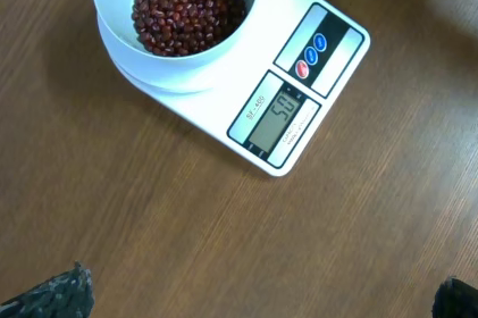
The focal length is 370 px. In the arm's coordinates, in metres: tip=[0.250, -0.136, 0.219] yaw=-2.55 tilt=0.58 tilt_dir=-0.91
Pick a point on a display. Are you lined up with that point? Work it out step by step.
Display: at (282, 111)
Where the gripper would land: (279, 235)
Gap right in the picture ≈ 0.002 m
Gap up in the picture ≈ 0.106 m
Picture right, in the arm's axes = (cos(yaw), sin(yaw)) = (cos(-2.55), sin(-2.55)) = (-0.830, -0.558)
Picture up, in the arm's axes = (-sin(yaw), cos(yaw)) = (0.558, -0.830)
Move = gap right × picture right + gap up × picture up = 0.002 × (-0.830, -0.558) + 0.106 × (0.558, -0.830) = (0.057, -0.089) m
Goal = tip + move = (0.250, -0.136) + (0.057, -0.089) = (0.307, -0.225) m
Length of the move = √(0.057² + (-0.089)²) = 0.106 m
Lined up (within 0.02 m)? 0.106 ≥ 0.02, so no
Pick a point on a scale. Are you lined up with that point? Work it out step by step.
Scale: at (296, 52)
Where the gripper would land: (279, 235)
Gap right in the picture ≈ 0.014 m
Gap up in the picture ≈ 0.158 m
Picture right, in the arm's axes = (cos(yaw), sin(yaw)) = (cos(-2.55), sin(-2.55)) = (-0.830, -0.558)
Picture up, in the arm's axes = (-sin(yaw), cos(yaw)) = (0.558, -0.830)
Move = gap right × picture right + gap up × picture up = 0.014 × (-0.830, -0.558) + 0.158 × (0.558, -0.830) = (0.077, -0.139) m
Goal = tip + move = (0.250, -0.136) + (0.077, -0.139) = (0.327, -0.275) m
Length of the move = √(0.077² + (-0.139)²) = 0.159 m
Lined up (within 0.02 m)? 0.159 ≥ 0.02, so no
